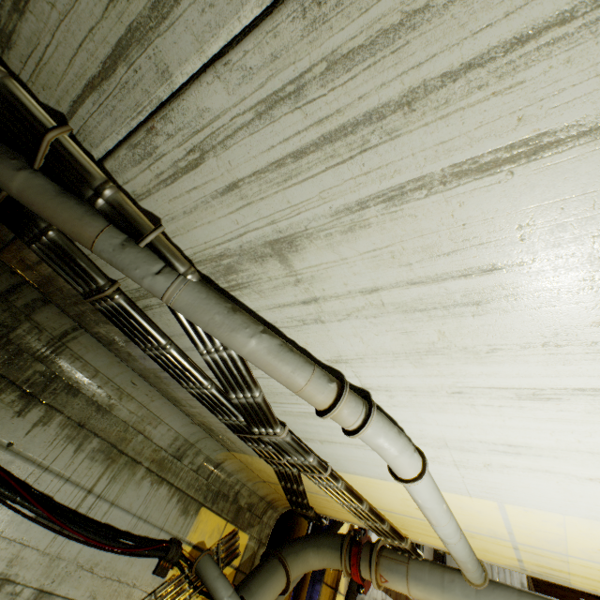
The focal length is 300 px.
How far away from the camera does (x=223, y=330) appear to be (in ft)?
6.03

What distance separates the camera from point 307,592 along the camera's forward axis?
6.68m

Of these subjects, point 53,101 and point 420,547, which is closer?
point 53,101

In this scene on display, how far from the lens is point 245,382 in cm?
248

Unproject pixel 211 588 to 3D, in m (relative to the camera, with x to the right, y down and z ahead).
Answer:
(-1.16, 3.78, 3.93)

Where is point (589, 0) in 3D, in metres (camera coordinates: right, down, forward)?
(0.71, -0.73, 0.73)

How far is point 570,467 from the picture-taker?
2.00 meters

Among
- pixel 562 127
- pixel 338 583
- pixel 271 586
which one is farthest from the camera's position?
pixel 338 583

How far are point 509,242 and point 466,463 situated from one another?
2071 mm

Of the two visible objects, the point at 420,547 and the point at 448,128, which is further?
the point at 420,547

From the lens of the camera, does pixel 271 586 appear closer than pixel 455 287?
No

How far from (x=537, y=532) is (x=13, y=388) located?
5.34 m

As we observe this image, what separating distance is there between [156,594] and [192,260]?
456 cm

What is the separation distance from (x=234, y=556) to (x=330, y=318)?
203 inches

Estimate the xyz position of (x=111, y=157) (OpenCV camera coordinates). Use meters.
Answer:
(-0.99, -0.74, 1.57)

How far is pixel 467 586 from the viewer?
4.08 meters

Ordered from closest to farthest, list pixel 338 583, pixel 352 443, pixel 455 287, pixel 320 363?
pixel 455 287
pixel 320 363
pixel 352 443
pixel 338 583

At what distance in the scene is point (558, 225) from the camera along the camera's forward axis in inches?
42.6

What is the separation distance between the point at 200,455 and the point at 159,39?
494 centimetres

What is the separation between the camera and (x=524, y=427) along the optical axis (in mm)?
1895

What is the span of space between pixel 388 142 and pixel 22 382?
13.4 ft

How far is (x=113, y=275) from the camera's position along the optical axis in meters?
2.34

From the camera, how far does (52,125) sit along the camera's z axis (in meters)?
1.43
